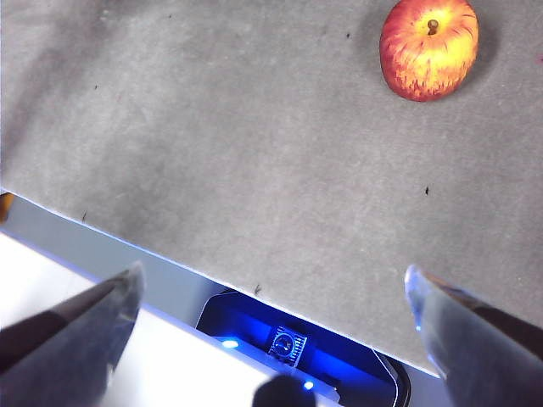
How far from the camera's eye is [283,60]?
1.237ft

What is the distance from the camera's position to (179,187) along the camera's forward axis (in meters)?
0.384

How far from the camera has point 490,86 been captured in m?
0.305

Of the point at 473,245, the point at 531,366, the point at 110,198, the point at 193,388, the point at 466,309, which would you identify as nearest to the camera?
the point at 531,366

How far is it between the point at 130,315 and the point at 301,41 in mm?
327

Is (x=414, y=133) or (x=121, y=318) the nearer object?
(x=121, y=318)

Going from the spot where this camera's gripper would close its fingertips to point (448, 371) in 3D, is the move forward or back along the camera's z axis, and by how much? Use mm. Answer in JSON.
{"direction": "back", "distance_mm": 25}

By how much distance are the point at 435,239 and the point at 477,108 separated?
111 mm

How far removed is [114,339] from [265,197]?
0.247 m

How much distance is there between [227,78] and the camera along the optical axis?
0.395 m

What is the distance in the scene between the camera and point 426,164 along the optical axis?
12.16 inches

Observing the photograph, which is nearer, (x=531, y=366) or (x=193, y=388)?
(x=531, y=366)

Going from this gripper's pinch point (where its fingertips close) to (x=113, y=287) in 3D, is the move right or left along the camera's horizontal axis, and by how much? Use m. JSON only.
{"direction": "left", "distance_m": 0.047}

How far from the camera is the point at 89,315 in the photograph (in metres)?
0.096

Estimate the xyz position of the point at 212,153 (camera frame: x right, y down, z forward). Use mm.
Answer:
(-65, -48, 380)

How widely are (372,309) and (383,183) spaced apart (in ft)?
0.334

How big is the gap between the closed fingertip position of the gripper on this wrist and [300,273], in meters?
0.194

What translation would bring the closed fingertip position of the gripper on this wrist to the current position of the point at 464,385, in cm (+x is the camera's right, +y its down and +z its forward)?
(4.9, 2.3, -3.2)

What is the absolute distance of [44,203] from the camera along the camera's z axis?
1.444 ft

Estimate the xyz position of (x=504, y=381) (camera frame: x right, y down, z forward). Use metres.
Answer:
(0.052, 0.041, 0.087)

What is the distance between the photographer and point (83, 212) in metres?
0.417

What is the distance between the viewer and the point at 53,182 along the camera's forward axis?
0.443 metres

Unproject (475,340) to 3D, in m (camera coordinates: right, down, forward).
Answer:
(0.050, 0.035, 0.097)

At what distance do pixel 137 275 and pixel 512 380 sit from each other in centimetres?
10.5

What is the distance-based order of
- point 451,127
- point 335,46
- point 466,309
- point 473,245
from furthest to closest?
point 335,46
point 451,127
point 473,245
point 466,309

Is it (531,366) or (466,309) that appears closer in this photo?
(531,366)

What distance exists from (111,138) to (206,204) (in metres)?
0.151
